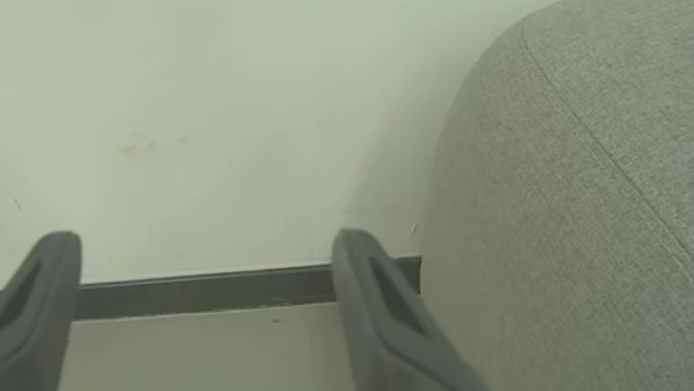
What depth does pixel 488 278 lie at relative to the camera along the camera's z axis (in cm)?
34.4

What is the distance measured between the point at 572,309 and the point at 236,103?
321mm

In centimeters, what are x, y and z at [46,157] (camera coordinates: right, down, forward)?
(-26.1, -3.5, 52.5)

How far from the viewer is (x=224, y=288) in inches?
24.92

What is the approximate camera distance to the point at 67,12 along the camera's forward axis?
453mm

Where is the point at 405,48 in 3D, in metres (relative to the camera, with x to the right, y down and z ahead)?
(0.042, -0.109, 0.496)

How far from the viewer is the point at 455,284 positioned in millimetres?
404

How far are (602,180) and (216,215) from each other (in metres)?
0.374

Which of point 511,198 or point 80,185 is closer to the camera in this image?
point 511,198

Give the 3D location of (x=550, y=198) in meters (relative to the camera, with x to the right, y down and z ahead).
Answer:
(0.088, 0.002, 0.301)

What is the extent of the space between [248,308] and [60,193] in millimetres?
223

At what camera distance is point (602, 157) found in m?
0.287

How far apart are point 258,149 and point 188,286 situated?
18.0 cm

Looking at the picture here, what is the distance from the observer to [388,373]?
0.083 metres

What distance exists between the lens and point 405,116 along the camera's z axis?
53.2 cm

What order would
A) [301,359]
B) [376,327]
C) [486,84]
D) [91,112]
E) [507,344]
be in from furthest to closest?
1. [301,359]
2. [91,112]
3. [486,84]
4. [507,344]
5. [376,327]

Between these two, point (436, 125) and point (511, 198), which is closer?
point (511, 198)

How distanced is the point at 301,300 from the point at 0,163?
1.042 feet

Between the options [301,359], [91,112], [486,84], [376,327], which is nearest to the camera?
[376,327]

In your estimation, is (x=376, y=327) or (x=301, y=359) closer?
(x=376, y=327)

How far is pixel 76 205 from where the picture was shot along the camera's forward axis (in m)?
0.559

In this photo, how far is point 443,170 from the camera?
1.451ft

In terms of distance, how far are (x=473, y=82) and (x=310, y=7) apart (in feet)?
0.442
